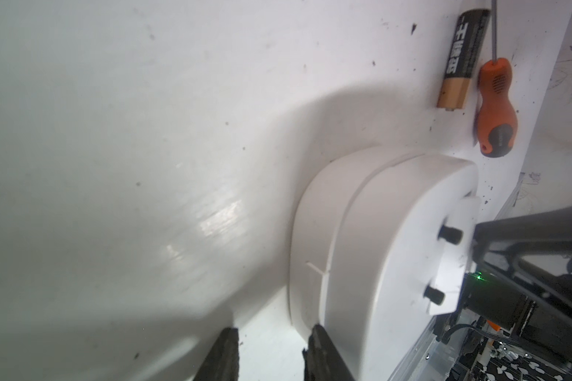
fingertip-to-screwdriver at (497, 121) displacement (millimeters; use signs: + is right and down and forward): 181, -49, 142
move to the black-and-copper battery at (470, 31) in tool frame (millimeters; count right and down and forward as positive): 108, -103, 97
